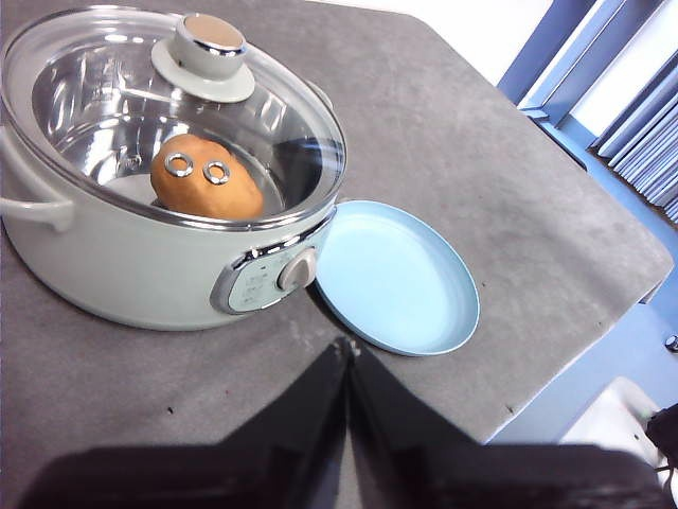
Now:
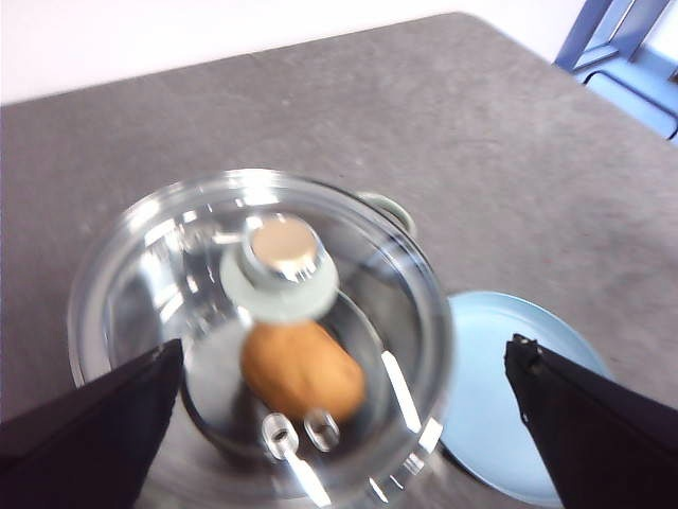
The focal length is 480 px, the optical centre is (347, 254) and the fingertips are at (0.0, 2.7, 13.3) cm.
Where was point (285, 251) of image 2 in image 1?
[213, 36]
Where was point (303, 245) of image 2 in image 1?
[229, 38]
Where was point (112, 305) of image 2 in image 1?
[47, 78]
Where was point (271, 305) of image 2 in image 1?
[192, 82]
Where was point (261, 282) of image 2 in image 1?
[186, 59]
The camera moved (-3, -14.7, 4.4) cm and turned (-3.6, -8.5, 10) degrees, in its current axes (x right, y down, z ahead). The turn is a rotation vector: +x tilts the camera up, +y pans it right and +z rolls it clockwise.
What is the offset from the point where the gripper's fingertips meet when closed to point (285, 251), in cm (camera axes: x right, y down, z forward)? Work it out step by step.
Same point in image 1: (213, 36)
Lens distortion: small
Corrected for the turn = (213, 36) rotated by (3.6, 8.5, -10) degrees = (246, 28)
Parallax in y = 28 - 251 = -223 px
Pixels from centre = 28 - 254 = -226 px
Depth = (focal length × move down - pixels from centre × move ahead) / parallax = (480 × (-14.7) - (-226) × 4.4) / (-223) = (-7056 - (-994.4)) / (-223) = -6061.6 / (-223) = 27.2 cm
Right of the camera = (x - centre x) × depth / focal length = (285 - 347) × 27.2 / 480 = -3.5 cm
Down from the camera = (y - centre y) × depth / focal length = (251 - 254) × 27.2 / 480 = -0.2 cm
From the fingertips = (right, down, depth) - fingertips = (-3.5, -0.2, 27.2) - (0.0, 2.7, 13.3) = (-3.5, -2.9, 13.9) cm
Would the fingertips close on that exact spot? no
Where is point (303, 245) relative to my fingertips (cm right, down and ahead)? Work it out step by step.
Same point in image 1: (229, 38)
Lens distortion: small
Corrected for the turn = (229, 38) rotated by (3.6, 8.5, -10) degrees = (262, 26)
Parallax in y = 26 - 245 = -219 px
Pixels from centre = 26 - 254 = -228 px
Depth = (focal length × move down - pixels from centre × move ahead) / parallax = (480 × (-14.7) - (-228) × 4.4) / (-219) = (-7056 - (-1003.2)) / (-219) = -6052.8 / (-219) = 27.6 cm
Right of the camera = (x - centre x) × depth / focal length = (303 - 347) × 27.6 / 480 = -2.5 cm
Down from the camera = (y - centre y) × depth / focal length = (245 - 254) × 27.6 / 480 = -0.5 cm
From the fingertips = (right, down, depth) - fingertips = (-2.5, -0.5, 27.6) - (0.0, 2.7, 13.3) = (-2.5, -3.2, 14.3) cm
Would the fingertips close on that exact spot? no
